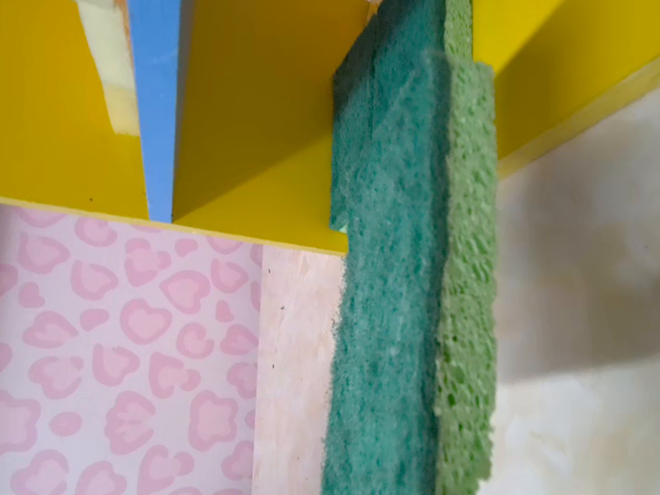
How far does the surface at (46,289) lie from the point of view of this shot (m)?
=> 0.767
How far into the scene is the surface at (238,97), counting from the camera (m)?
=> 0.328
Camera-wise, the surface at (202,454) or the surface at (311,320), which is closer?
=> surface at (311,320)
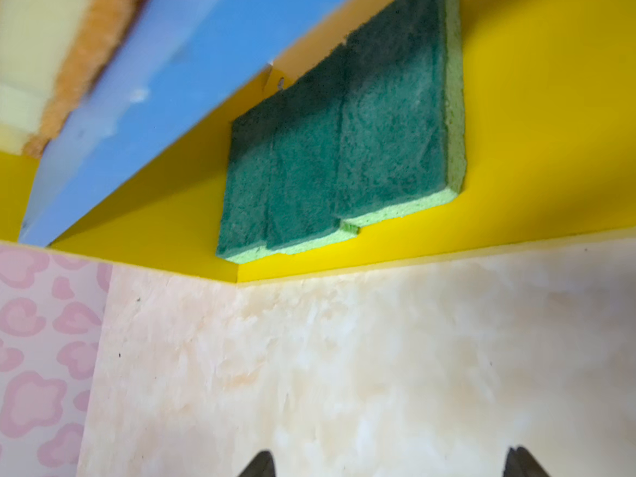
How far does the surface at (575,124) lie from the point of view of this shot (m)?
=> 0.132
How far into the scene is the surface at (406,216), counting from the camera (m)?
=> 0.193
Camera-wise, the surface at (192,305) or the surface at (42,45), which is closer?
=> surface at (42,45)
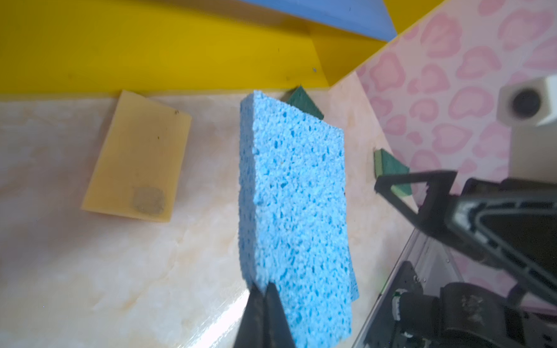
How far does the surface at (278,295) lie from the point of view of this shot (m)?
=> 0.084
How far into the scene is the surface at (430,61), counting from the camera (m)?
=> 0.517
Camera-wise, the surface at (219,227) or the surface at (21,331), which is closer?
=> surface at (21,331)
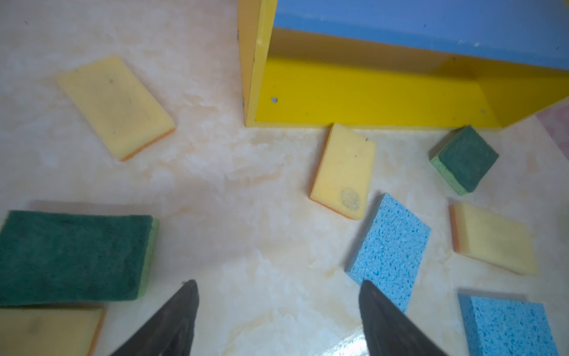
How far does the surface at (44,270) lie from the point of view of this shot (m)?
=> 0.165
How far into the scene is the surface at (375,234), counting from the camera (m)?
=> 0.253
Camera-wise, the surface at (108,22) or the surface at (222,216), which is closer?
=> surface at (222,216)
